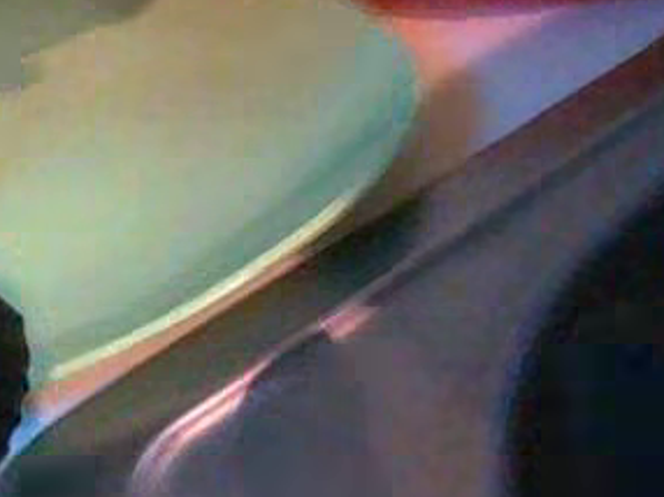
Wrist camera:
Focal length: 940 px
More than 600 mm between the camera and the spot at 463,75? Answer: no
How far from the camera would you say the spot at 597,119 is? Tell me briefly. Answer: Close to 240 mm.
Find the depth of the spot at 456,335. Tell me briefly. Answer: Maybe 196 mm.
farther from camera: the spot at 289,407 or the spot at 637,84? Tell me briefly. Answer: The spot at 637,84, it's more distant.
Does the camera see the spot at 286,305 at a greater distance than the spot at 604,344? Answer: yes
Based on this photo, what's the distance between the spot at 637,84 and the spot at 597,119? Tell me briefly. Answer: It's about 19 mm.
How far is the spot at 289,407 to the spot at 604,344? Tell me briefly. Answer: Around 96 mm.
